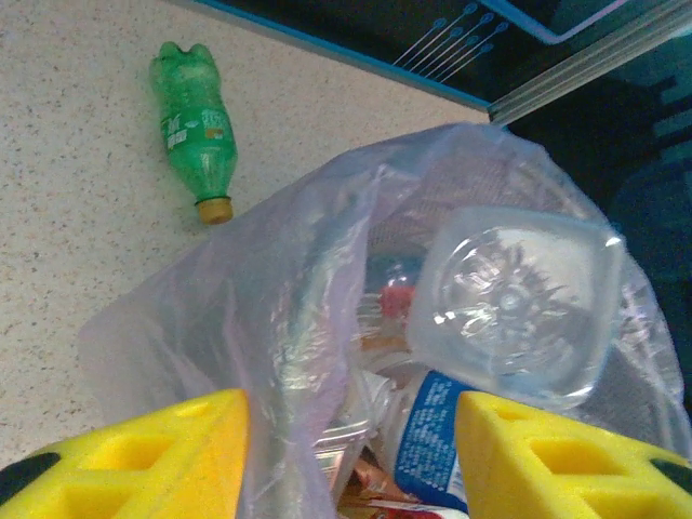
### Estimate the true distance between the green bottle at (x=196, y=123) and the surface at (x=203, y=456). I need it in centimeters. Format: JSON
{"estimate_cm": 33.7}

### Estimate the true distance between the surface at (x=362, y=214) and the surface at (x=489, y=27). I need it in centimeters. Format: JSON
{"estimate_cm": 60.8}

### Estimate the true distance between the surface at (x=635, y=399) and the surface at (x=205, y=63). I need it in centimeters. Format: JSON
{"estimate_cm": 41.5}

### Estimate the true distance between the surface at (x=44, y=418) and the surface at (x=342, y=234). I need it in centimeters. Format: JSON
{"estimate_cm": 30.9}

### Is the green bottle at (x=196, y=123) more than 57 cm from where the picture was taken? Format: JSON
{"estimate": false}

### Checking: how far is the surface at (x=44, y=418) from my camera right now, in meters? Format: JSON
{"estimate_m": 0.296}

